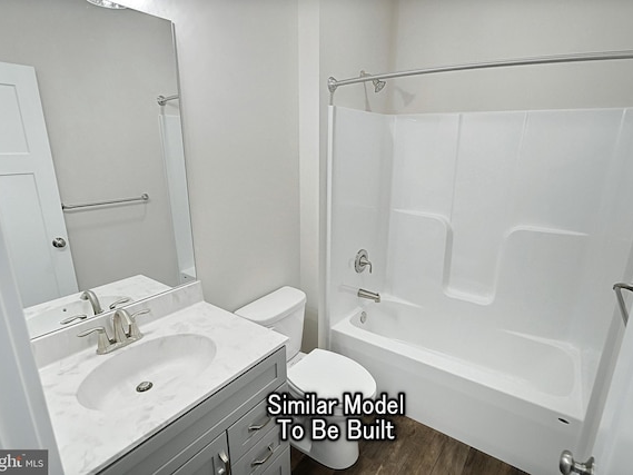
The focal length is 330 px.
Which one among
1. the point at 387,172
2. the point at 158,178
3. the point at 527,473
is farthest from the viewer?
the point at 387,172

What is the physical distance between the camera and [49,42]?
40.4 inches

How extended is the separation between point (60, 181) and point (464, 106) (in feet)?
7.26

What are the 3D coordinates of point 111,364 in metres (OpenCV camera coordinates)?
(-0.68, 0.42, 1.14)

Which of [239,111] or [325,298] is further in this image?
[325,298]

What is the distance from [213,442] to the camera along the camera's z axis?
103 centimetres

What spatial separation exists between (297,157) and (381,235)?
94cm

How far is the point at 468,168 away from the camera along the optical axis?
2.13m

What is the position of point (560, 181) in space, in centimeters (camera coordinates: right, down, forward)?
(140, -32, 187)

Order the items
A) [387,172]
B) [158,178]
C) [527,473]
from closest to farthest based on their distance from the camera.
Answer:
[158,178]
[527,473]
[387,172]

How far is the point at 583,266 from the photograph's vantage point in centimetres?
188

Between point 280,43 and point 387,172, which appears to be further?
point 387,172

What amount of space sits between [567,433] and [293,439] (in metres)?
1.30

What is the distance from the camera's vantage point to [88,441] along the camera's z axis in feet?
2.69

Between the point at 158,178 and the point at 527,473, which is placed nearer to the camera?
the point at 158,178

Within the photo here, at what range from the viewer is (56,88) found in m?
1.05

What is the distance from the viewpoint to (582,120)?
176 centimetres

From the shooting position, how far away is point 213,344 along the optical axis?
48.2 inches

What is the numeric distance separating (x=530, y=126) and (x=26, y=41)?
7.44 ft

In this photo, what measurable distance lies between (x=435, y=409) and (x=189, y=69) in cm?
205

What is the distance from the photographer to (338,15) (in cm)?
176

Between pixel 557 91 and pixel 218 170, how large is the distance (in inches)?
76.8

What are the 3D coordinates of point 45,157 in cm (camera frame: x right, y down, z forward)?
(-83, -25, 105)
